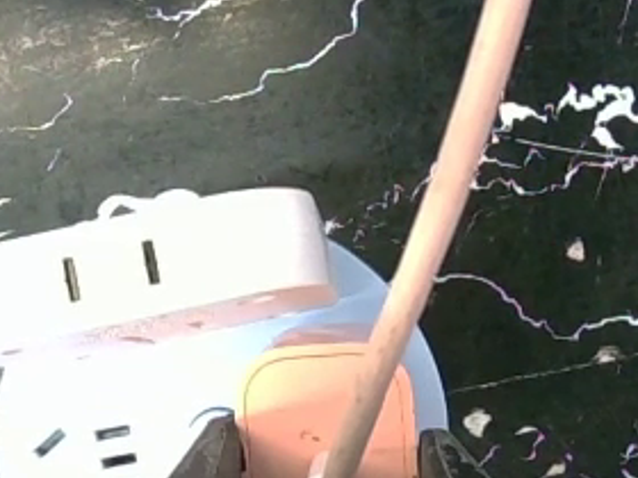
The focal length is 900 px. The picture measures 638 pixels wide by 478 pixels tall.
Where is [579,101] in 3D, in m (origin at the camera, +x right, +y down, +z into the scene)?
(0.063, -0.033, 0.219)

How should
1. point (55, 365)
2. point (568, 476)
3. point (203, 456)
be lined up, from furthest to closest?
point (568, 476)
point (55, 365)
point (203, 456)

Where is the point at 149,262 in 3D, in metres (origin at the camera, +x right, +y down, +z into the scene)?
(-0.026, 0.004, 0.138)

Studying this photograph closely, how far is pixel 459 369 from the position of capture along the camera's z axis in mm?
219

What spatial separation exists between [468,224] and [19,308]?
0.12 meters

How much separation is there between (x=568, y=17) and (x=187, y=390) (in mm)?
127

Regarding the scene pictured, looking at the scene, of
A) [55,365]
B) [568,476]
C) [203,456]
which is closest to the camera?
[203,456]

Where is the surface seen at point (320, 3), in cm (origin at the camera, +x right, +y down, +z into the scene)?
(0.0, -5.7, 22.3)

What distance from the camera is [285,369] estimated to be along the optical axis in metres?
0.13

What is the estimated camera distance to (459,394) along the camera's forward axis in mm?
219

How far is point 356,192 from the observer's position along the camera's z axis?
0.22 m

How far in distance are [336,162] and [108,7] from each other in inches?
2.66

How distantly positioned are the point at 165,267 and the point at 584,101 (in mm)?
125

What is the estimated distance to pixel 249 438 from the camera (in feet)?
0.43

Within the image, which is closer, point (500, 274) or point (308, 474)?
point (308, 474)

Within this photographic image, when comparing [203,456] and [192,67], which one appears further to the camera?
[192,67]

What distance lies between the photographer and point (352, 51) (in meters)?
0.22

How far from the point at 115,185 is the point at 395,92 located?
0.239ft

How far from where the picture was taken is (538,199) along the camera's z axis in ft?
0.72

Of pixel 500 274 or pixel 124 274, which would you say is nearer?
pixel 124 274

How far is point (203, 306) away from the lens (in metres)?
0.14

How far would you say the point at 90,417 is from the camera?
0.638 feet

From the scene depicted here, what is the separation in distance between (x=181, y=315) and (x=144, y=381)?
0.06 metres
